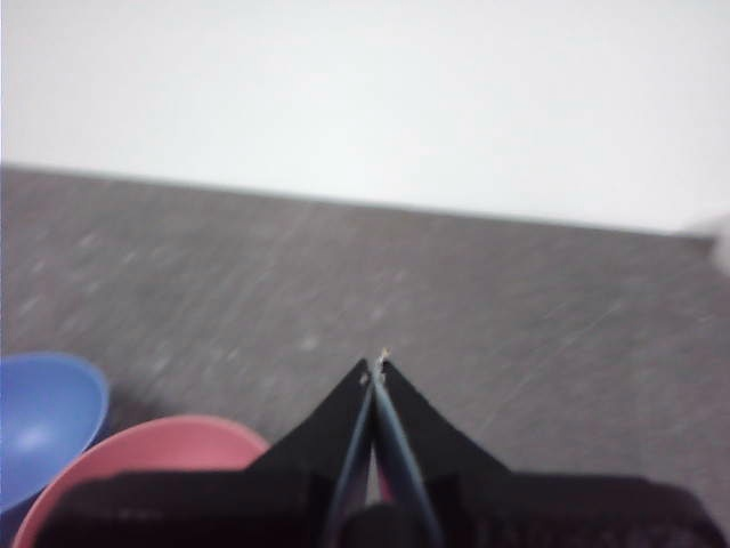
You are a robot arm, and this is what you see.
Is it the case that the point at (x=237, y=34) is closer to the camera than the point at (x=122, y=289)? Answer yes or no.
No
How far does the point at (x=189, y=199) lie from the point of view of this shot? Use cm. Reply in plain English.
80.6 centimeters.
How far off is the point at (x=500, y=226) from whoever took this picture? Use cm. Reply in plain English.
Roughly 77.4 centimeters from the viewpoint.
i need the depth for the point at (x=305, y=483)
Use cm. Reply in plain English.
It's roughly 5.7 centimeters from the lens.
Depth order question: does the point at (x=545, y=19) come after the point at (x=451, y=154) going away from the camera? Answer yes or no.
No
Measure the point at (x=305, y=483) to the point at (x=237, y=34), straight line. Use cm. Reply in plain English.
It comes to 77.4 centimeters.
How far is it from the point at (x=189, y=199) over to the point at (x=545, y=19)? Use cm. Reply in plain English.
Around 56.6 centimeters.
